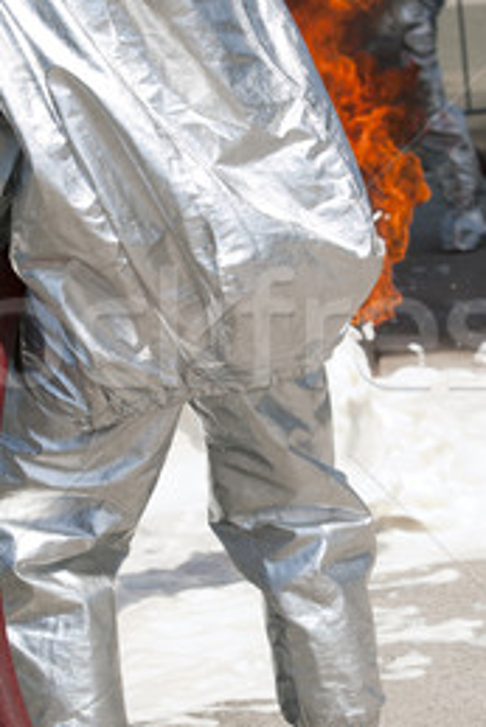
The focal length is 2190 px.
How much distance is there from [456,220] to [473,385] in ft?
7.55

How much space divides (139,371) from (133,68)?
0.47 m

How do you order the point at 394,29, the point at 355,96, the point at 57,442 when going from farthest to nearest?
the point at 394,29, the point at 355,96, the point at 57,442

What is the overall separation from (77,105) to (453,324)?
14.0ft

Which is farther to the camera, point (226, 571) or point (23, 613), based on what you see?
point (226, 571)

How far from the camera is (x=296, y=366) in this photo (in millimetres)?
3499

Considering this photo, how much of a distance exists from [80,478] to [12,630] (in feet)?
0.87

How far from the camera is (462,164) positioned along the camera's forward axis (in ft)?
28.6

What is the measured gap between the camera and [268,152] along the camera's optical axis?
3.47m

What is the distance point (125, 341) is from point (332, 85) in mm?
3610

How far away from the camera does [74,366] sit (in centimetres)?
340

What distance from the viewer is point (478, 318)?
7592mm

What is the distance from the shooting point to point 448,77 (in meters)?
14.8

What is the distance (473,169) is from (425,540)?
3.69 meters

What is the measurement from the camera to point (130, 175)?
337 cm

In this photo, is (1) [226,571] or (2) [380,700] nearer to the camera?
(2) [380,700]

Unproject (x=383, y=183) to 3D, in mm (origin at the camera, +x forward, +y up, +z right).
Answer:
(6992, 574, 448)

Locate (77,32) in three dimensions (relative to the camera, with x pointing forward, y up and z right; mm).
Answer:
(3327, 505, -252)

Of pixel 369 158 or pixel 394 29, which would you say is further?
pixel 394 29

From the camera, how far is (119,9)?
11.1 feet

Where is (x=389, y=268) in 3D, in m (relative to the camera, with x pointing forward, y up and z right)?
(7.71, 0.34, 0.51)

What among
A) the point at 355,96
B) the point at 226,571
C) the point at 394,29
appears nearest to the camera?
the point at 226,571

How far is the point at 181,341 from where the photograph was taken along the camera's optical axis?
11.2 ft
